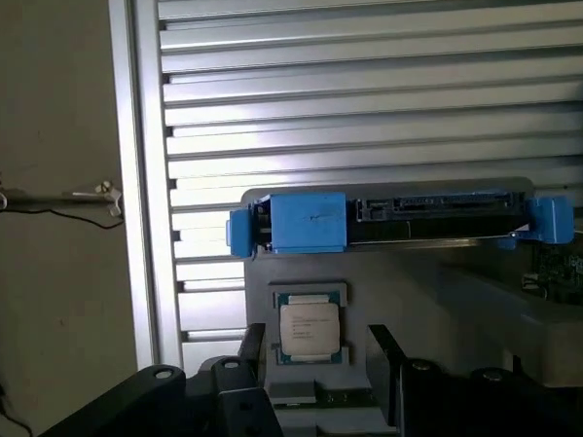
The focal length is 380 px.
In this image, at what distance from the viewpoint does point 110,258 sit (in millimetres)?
1160

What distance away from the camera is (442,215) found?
136 millimetres

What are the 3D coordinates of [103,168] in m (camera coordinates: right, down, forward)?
(-0.566, -0.149, 1.145)

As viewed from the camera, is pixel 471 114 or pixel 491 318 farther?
pixel 471 114

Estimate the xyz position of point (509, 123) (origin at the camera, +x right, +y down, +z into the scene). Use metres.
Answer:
(0.163, -0.071, 0.287)

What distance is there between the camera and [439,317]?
0.285 meters

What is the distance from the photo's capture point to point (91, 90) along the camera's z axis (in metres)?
1.140

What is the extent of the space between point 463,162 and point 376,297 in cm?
12.1

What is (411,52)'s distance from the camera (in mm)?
286

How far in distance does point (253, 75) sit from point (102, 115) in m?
1.025

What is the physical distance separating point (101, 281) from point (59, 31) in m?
0.766

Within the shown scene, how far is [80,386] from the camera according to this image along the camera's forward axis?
118.0cm

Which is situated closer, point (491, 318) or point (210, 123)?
point (491, 318)

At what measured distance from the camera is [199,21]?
0.953 feet

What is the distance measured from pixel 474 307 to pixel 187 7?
28.7 cm

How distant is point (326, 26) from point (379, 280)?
193 mm

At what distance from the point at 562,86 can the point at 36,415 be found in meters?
1.545

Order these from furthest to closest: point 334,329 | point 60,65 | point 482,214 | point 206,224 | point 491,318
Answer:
point 60,65, point 206,224, point 334,329, point 491,318, point 482,214

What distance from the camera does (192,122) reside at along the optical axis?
0.292 metres

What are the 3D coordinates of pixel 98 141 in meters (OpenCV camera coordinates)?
(-0.580, -0.231, 1.143)

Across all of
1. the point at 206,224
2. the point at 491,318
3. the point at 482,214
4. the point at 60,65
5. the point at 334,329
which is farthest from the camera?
the point at 60,65

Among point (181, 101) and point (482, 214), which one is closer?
point (482, 214)

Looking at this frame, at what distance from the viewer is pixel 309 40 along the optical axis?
0.288 metres
